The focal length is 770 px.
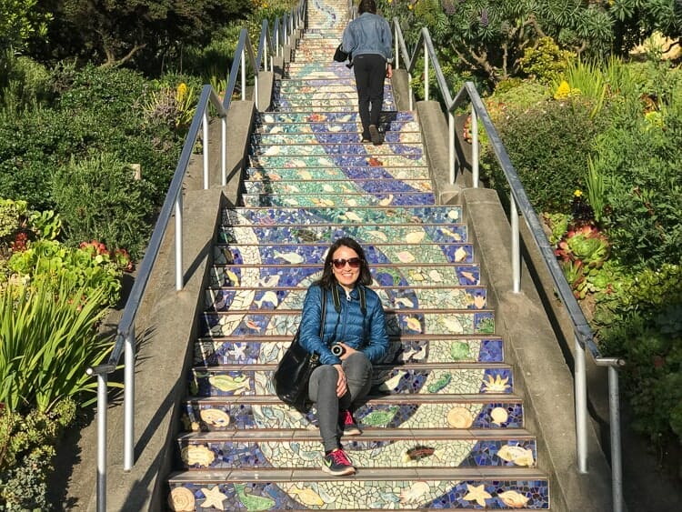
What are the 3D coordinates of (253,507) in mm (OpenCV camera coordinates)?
(-454, 1303, 3986)

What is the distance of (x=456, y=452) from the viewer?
423cm

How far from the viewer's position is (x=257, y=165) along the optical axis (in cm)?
746

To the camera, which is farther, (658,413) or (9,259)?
(9,259)

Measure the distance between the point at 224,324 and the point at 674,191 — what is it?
3.19 meters

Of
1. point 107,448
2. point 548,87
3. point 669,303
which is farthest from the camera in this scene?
point 548,87

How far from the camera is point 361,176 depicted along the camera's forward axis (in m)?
7.33

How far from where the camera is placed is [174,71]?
39.0ft

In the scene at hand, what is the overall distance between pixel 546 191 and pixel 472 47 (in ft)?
14.8

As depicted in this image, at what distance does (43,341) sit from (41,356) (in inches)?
3.2

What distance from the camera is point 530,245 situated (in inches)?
256

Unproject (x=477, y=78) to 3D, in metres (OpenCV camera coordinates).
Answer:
(1.87, -2.42, 10.53)

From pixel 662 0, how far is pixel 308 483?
6.95 meters

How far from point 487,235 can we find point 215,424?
7.98 ft

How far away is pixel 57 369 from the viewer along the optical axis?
4395mm

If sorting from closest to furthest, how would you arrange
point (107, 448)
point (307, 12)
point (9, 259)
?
point (107, 448), point (9, 259), point (307, 12)

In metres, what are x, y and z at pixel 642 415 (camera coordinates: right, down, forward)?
(1.70, 0.90, 4.35)

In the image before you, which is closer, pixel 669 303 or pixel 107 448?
pixel 107 448

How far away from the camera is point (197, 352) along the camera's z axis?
16.0 feet

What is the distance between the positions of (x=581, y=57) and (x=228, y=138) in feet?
15.8

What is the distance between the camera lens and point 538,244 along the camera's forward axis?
439cm

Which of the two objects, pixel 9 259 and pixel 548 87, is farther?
pixel 548 87

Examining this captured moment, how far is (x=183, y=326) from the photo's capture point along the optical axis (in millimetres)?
4770
